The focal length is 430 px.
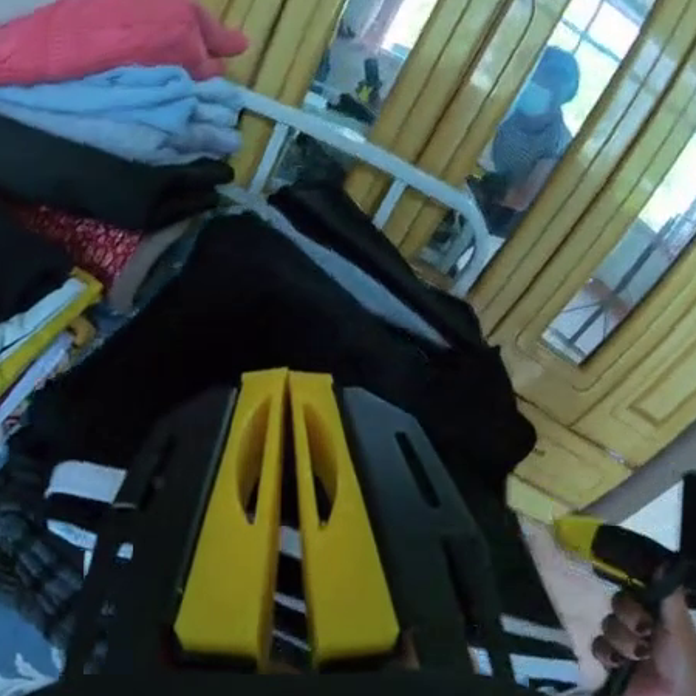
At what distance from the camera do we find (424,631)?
6.0cm

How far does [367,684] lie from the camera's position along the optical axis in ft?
0.155

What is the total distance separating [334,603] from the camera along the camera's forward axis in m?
0.064

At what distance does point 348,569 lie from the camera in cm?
6.9

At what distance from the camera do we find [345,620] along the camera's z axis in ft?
0.201

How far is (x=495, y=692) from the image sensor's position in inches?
1.86
